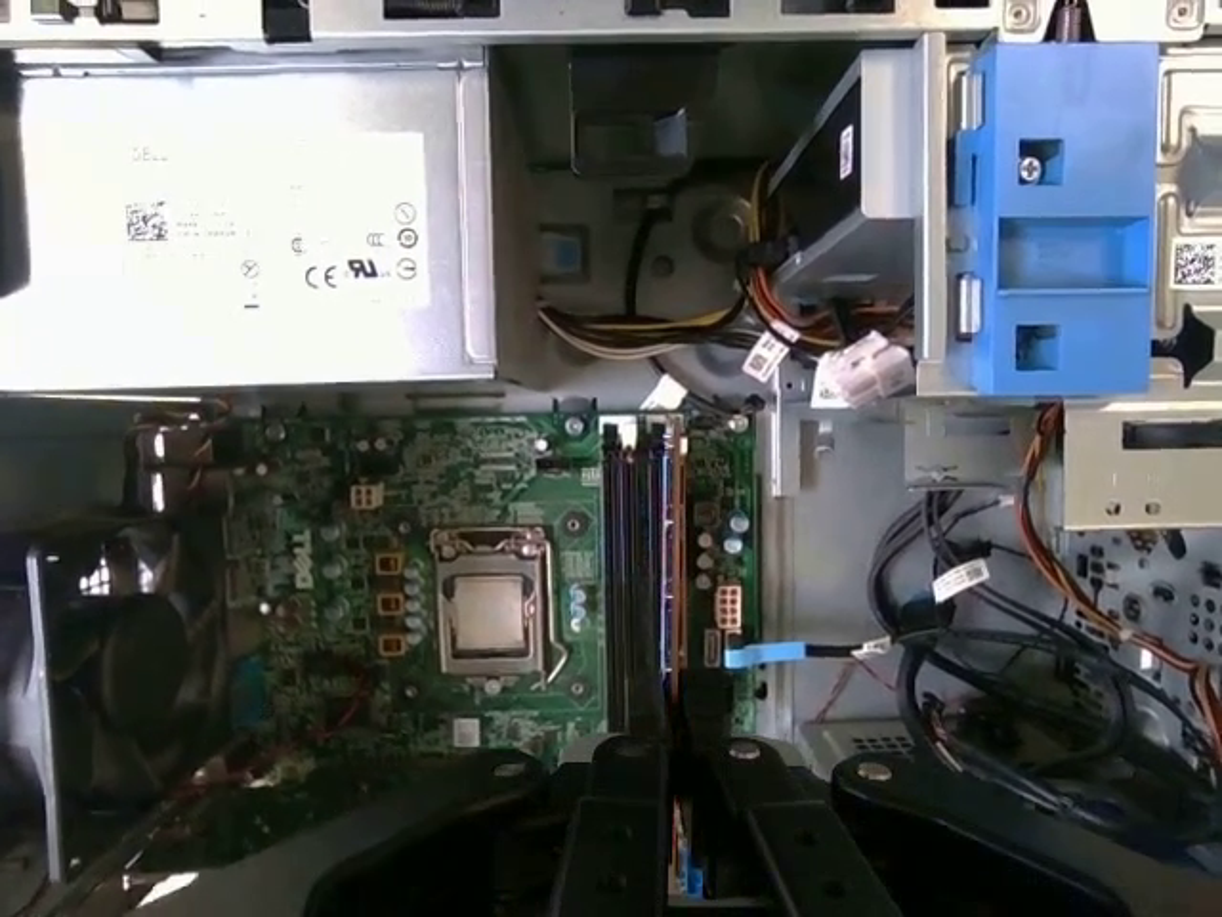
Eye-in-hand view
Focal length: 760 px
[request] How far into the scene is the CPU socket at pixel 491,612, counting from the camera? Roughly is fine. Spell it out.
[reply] Thirty-three centimetres.
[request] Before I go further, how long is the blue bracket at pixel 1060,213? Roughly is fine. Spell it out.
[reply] Eight centimetres.
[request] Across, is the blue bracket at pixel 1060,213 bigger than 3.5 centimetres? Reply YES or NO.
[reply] YES.
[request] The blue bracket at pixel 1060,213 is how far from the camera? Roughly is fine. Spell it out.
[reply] Eighteen centimetres.
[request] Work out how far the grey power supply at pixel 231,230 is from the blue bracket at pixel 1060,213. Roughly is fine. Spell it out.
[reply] Twenty centimetres.
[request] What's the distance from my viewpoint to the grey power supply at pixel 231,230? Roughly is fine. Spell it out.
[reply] Nineteen centimetres.
